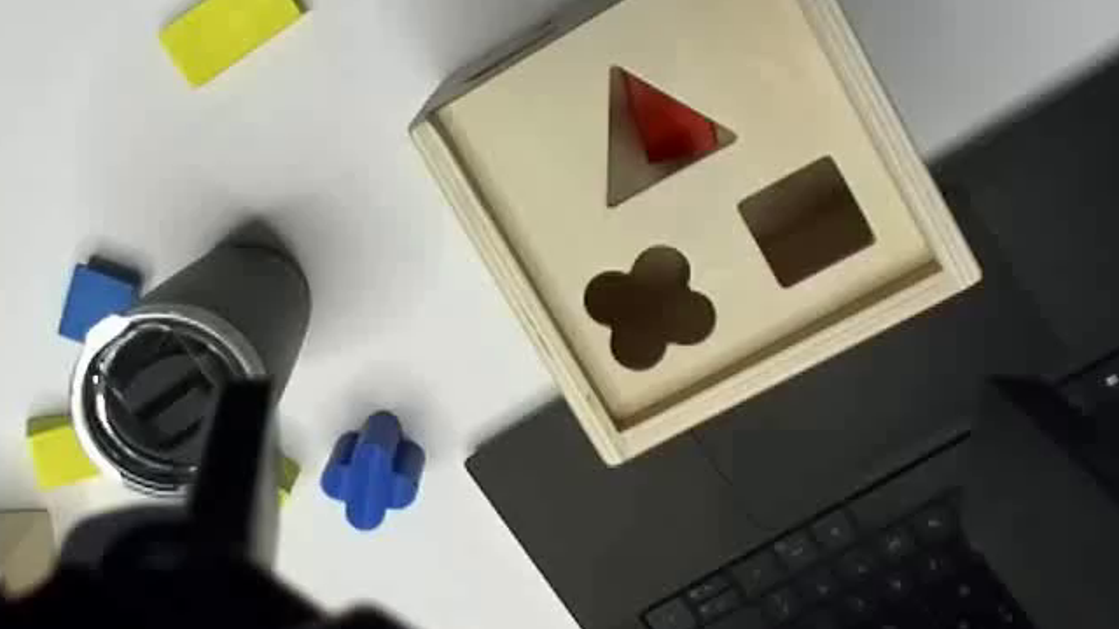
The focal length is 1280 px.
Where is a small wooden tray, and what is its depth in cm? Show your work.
Location: (754, 252)
Endpoints: (500, 287), (879, 84)
Apparent span = sqrt((879 - 500)^2 + (287 - 84)^2) = 430 px
Real span ≈ 14.6 cm
Depth = focal length * real span / apparent span = 1280 * 14.6 / 430 = 43.5 cm
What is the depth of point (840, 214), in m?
0.448
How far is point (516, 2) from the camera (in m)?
0.548
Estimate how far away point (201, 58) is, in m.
0.559
